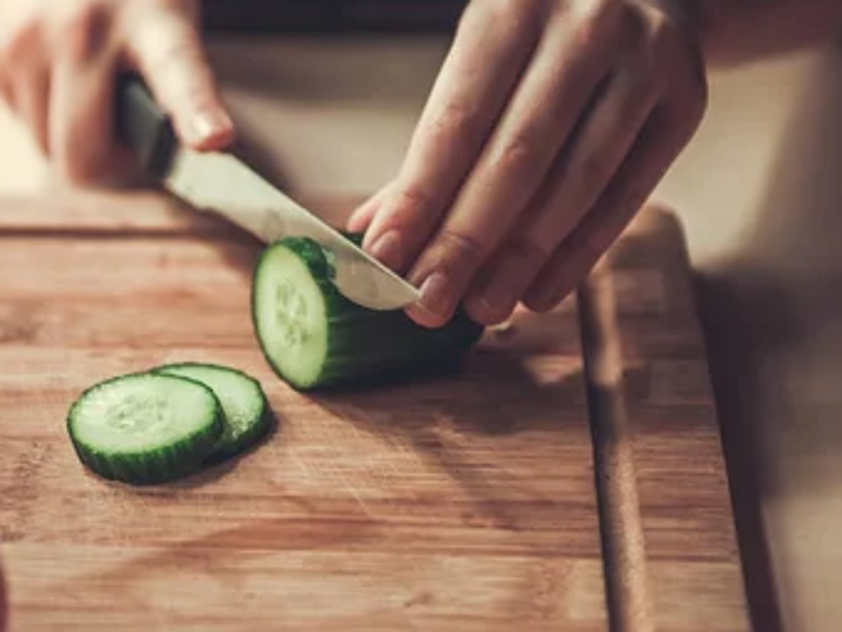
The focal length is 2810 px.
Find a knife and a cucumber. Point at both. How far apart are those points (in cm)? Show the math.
Knife: at (246, 197), depth ≈ 86.3 cm
Cucumber: at (340, 325), depth ≈ 79.3 cm
Offset in the image plane ≈ 4.2 cm
Depth offset = 86.3 - 79.3 = 7.0 cm
Straight-line distance = √(offset in the image plane² + depth offset²) = √(4.2² + 7.0²) = 8.2 cm
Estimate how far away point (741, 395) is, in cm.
82.8
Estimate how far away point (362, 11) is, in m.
1.036
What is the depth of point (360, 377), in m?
0.807
